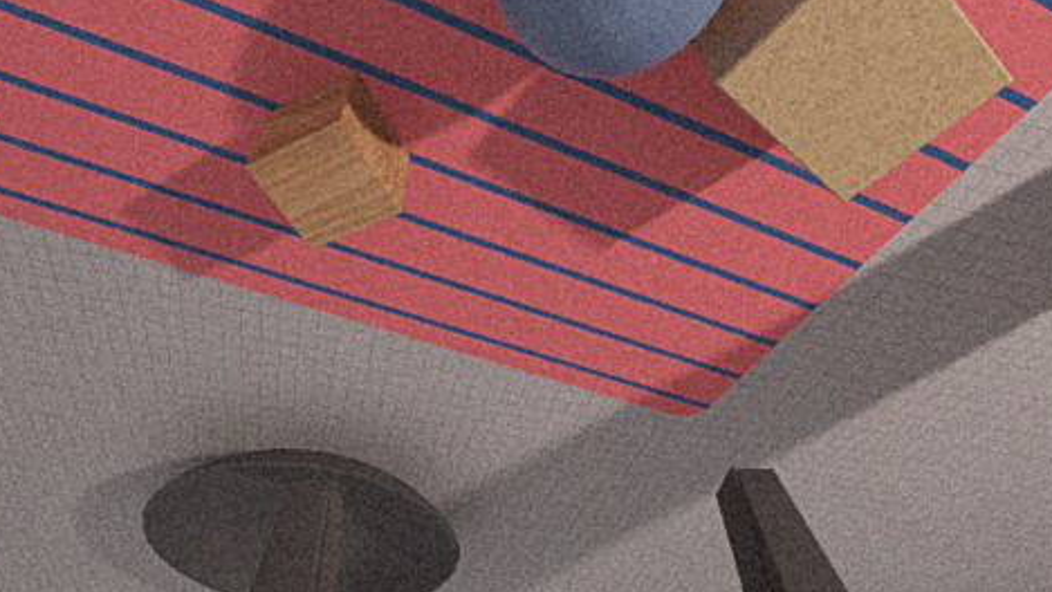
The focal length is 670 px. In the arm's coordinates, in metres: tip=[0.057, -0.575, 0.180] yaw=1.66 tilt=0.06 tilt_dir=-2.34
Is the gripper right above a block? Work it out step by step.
Block: pixel (330, 160)
Going straight down, the gripper lands at: (510, 78)
Gap right in the picture ~ -0.058 m
Gap up in the picture ~ -0.009 m
Picture right, in the arm's axes = (cos(yaw), sin(yaw)) = (cos(1.66), sin(1.66)) = (-0.089, 0.996)
Picture up, in the arm's axes = (-sin(yaw), cos(yaw)) = (-0.996, -0.089)
Move = gap right * picture right + gap up * picture up = -0.058 * (-0.089, 0.996) + (-0.009) * (-0.996, -0.089) = (0.014, -0.057) m
Target = tip + move = (0.057, -0.575) + (0.014, -0.057) = (0.071, -0.632) m
Length of the move = sqrt(0.014**2 + (-0.057)**2) = 0.059 m
Lined up (within 0.02 m)? 0.059 >= 0.02, so no
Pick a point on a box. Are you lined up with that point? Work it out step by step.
Box: pixel (844, 41)
Going straight down, the gripper lands at: (510, 78)
Gap right in the picture ~ 0.086 m
Gap up in the picture ~ 0.029 m
Picture right, in the arm's axes = (cos(yaw), sin(yaw)) = (cos(1.66), sin(1.66)) = (-0.089, 0.996)
Picture up, in the arm's axes = (-sin(yaw), cos(yaw)) = (-0.996, -0.089)
Move = gap right * picture right + gap up * picture up = 0.086 * (-0.089, 0.996) + 0.029 * (-0.996, -0.089) = (-0.037, 0.083) m
Target = tip + move = (0.057, -0.575) + (-0.037, 0.083) = (0.020, -0.492) m
Length of the move = sqrt((-0.037)**2 + 0.083**2) = 0.091 m
Lined up (within 0.02 m)? 0.091 >= 0.02, so no
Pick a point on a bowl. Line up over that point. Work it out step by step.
Bowl: pixel (247, 501)
Going straight down, the gripper lands at: (510, 78)
Gap right in the picture ~ -0.161 m
Gap up in the picture ~ -0.271 m
Picture right, in the arm's axes = (cos(yaw), sin(yaw)) = (cos(1.66), sin(1.66)) = (-0.089, 0.996)
Picture up, in the arm's axes = (-sin(yaw), cos(yaw)) = (-0.996, -0.089)
Move = gap right * picture right + gap up * picture up = -0.161 * (-0.089, 0.996) + (-0.271) * (-0.996, -0.089) = (0.284, -0.136) m
Target = tip + move = (0.057, -0.575) + (0.284, -0.136) = (0.341, -0.711) m
Length of the move = sqrt(0.284**2 + (-0.136)**2) = 0.315 m
Already lined up (within 0.02 m)? 0.315 >= 0.02, so no
